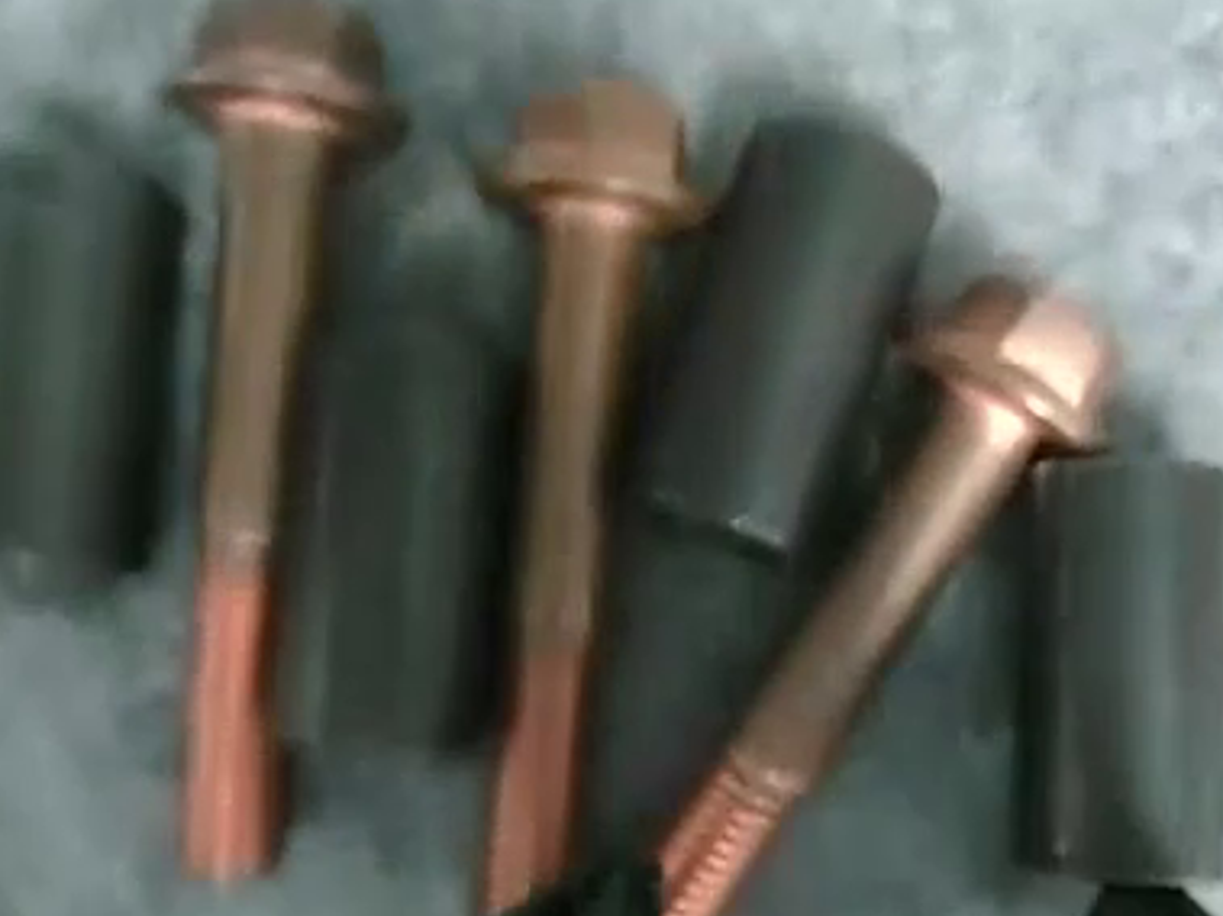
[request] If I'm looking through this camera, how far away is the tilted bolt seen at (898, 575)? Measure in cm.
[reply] The depth is 12 cm.
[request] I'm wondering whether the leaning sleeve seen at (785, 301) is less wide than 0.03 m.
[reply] Yes
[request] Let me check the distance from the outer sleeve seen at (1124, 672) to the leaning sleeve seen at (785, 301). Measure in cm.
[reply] Around 4 cm, point to point.
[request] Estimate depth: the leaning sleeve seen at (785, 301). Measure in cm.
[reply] Depth: 12 cm.
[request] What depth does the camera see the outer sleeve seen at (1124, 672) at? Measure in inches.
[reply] About 5 in.
